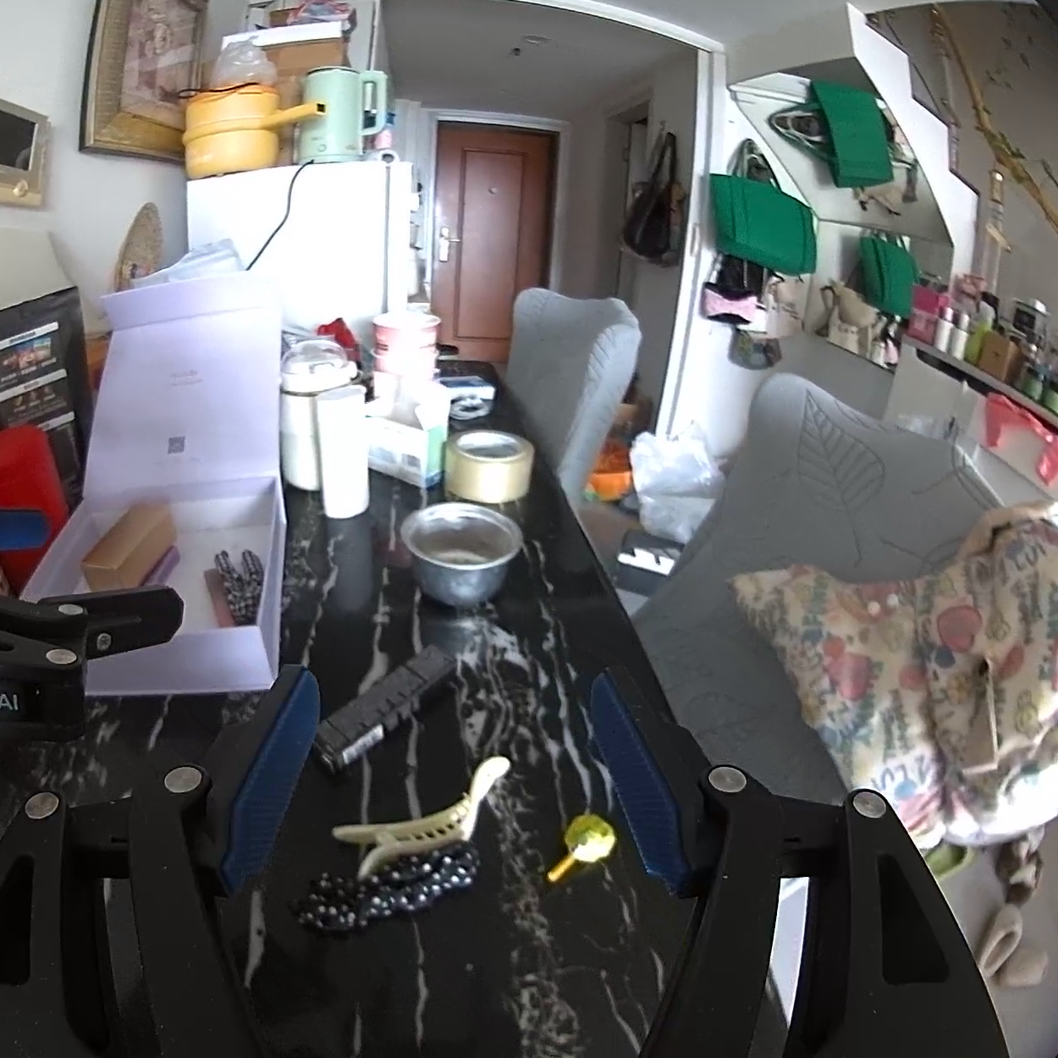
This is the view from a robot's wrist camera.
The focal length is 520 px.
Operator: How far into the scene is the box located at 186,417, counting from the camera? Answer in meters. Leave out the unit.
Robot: 0.493
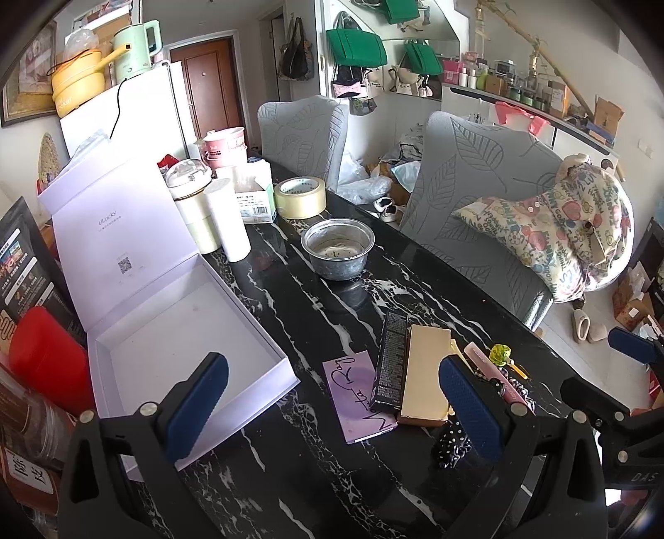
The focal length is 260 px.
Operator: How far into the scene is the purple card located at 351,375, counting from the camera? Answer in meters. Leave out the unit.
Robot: 0.245
